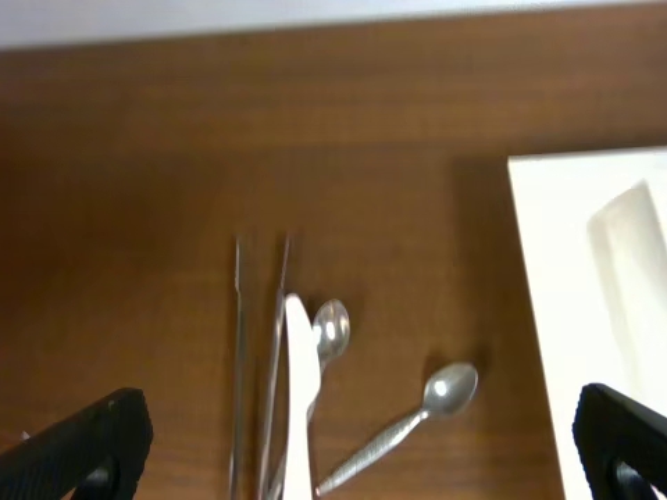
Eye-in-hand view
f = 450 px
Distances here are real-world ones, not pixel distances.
Going straight from point x=302, y=302 to point x=11, y=417 covers 235 millimeters.
Going straight from the pale knife at x=296, y=374 to point x=532, y=436 covers 168 millimeters.
Going straight from point x=50, y=338 to point x=441, y=317 covers 310 millimeters.
Going straight from point x=353, y=389 to point x=613, y=304 covers 199 millimeters.
Behind point x=353, y=389, at a greater camera distance, sits point x=50, y=338, by 53 millimeters.
The depth at the pale knife at x=296, y=374 is 328 millimeters.
Relative to the camera, point x=613, y=304 sits at a depth of 314 millimeters.
